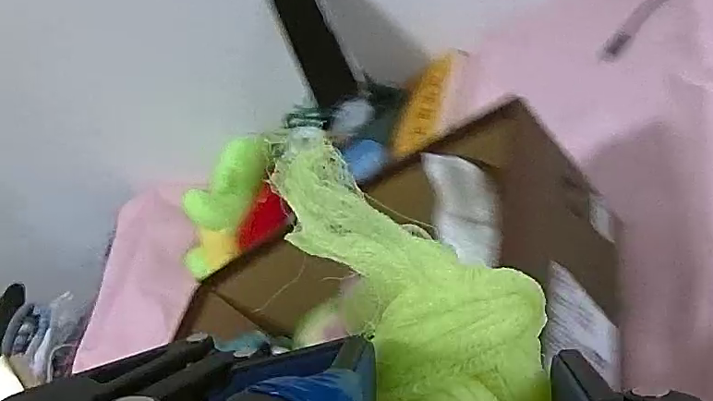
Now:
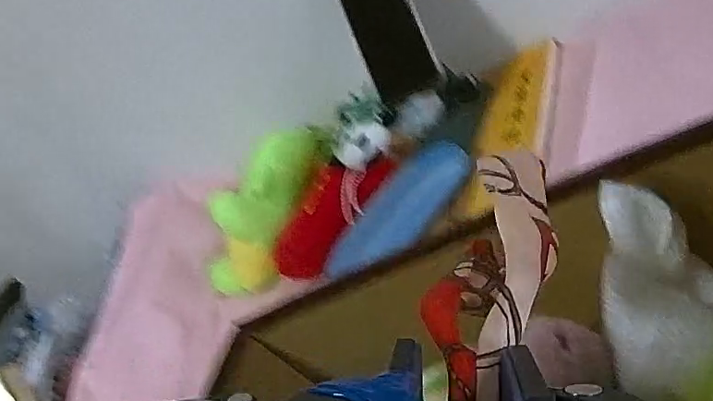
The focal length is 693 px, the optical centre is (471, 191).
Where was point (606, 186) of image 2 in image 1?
[431, 158]
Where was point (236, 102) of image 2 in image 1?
[203, 115]
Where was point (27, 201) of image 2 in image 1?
[25, 213]
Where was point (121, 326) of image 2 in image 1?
[113, 312]
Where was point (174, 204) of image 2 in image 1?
[154, 206]
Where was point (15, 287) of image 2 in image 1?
[19, 291]
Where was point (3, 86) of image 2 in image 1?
[1, 110]
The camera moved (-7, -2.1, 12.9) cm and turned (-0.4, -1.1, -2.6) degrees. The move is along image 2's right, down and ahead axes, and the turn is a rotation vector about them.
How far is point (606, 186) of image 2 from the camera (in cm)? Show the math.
Match in image 1: (431, 158)
Lens distortion: small
Without the rotation = (431, 158) rotated by (0.4, 1.1, 2.6) degrees = (446, 152)
Disparity in x = 446 - 606 = -160 px
Pixels from centre = 446 - 471 = -25 px
Depth = (focal length * move right - pixels from centre * move ahead) / disparity = (693 * (-7) - (-25) * 12.9) / (-160) = (-4851 - (-322.5)) / (-160) = -4528.5 / (-160) = 28.3 cm
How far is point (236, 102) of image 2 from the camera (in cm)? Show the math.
Match in image 1: (203, 115)
Lens distortion: too large to triangulate
Estimated depth ≈ 75.6 cm
